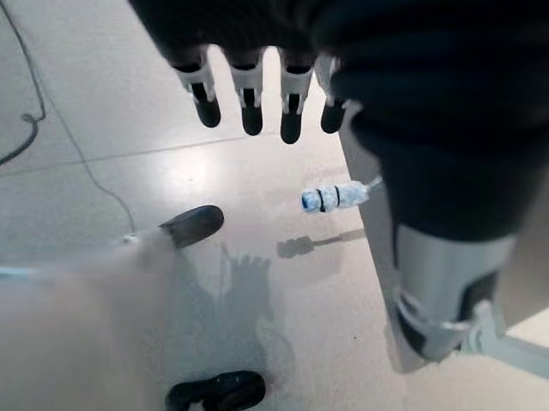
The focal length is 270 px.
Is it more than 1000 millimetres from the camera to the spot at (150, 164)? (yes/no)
no
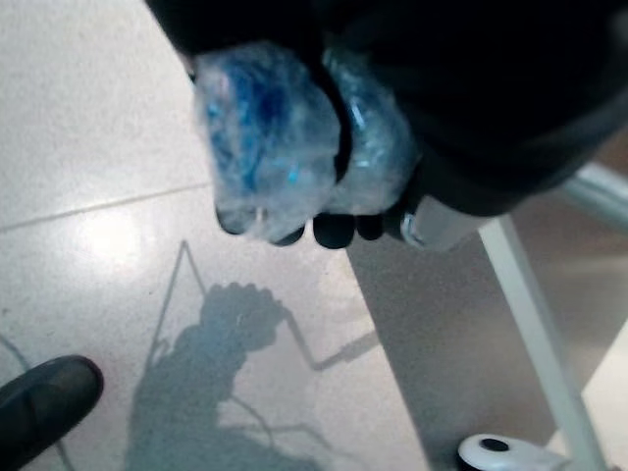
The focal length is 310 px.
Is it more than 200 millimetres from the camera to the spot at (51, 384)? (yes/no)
yes
